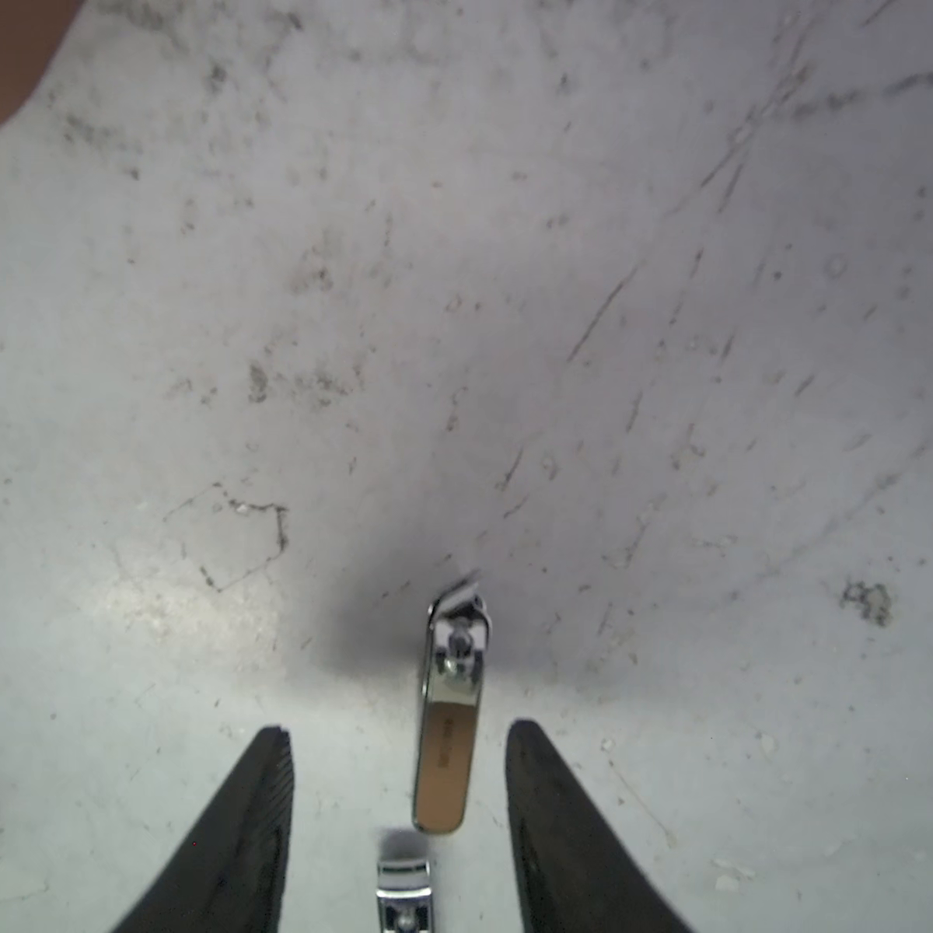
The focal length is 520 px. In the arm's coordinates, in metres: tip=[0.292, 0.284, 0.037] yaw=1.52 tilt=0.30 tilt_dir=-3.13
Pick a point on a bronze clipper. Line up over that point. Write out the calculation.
Bronze clipper: at (442, 725)
Spot straight below the gripper: (400, 684)
Gap right in the picture ≈ 0.009 m
Gap up in the picture ≈ -0.004 m
Picture right, in the arm's axes = (cos(yaw), sin(yaw)) = (cos(1.52), sin(1.52)) = (0.051, 0.999)
Picture up, in the arm's axes = (-sin(yaw), cos(yaw)) = (-0.999, 0.051)
Move = gap right · picture right + gap up · picture up = 0.009 · (0.051, 0.999) + (-0.004) · (-0.999, 0.051) = (0.004, 0.009) m
Target = tip + move = (0.292, 0.284) + (0.004, 0.009) = (0.296, 0.293) m
Length of the move = √(0.004² + 0.009²) = 0.010 m
Lined up to begin with (within 0.02 m)? 0.010 < 0.02, so yes
